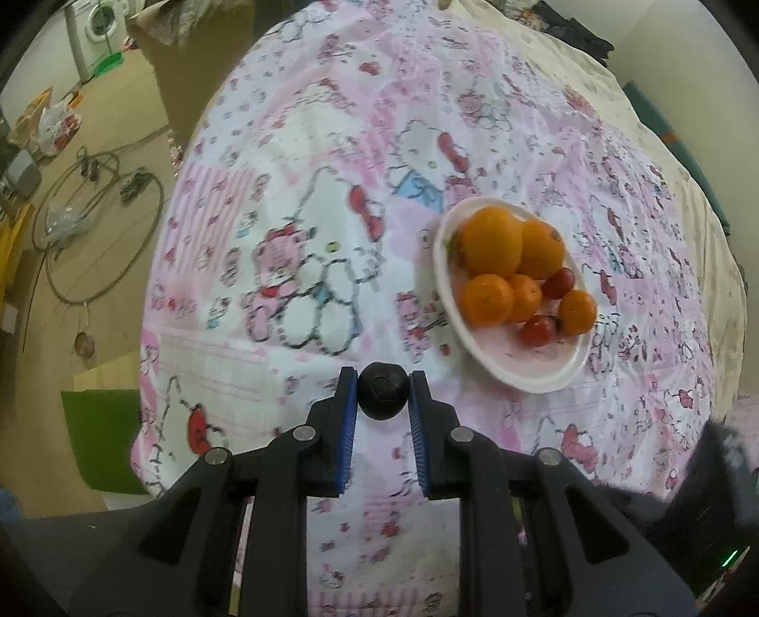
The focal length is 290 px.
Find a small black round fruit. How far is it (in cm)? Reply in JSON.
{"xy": [383, 384], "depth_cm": 11.3}
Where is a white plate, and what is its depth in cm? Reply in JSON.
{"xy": [546, 369], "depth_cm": 23.3}
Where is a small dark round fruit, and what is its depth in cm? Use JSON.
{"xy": [539, 331], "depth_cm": 23.4}
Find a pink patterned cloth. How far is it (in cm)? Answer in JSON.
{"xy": [365, 116], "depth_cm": 25.9}
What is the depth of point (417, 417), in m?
0.091
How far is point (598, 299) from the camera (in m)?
0.290
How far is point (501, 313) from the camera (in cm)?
21.6
